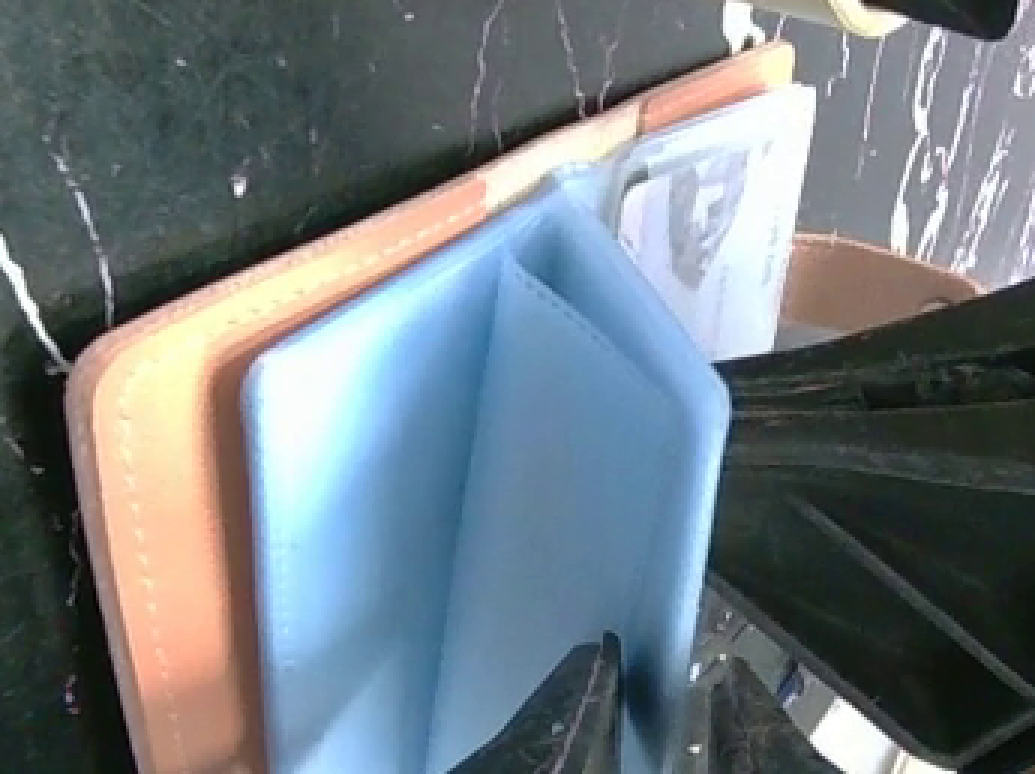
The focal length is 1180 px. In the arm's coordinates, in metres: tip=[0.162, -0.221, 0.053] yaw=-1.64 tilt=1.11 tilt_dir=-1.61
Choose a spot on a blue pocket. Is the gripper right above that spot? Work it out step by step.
Blue pocket: pixel (487, 547)
Going straight down, the gripper lands at: (502, 606)
Offset right in the picture ≈ 0.004 m
Offset up in the picture ≈ 0.005 m
Picture right, in the arm's axes = (cos(yaw), sin(yaw)) = (cos(-1.64), sin(-1.64)) = (-0.069, -0.998)
Picture up, in the arm's axes = (-sin(yaw), cos(yaw)) = (0.998, -0.069)
Move = offset right · picture right + offset up · picture up = 0.004 · (-0.069, -0.998) + 0.005 · (0.998, -0.069) = (0.005, -0.004) m
New position = tip + move = (0.162, -0.221) + (0.005, -0.004) = (0.167, -0.225) m
Length of the move = √(0.005² + (-0.004)²) = 0.006 m
Lined up (within 0.02 m)? 0.006 < 0.02, so yes
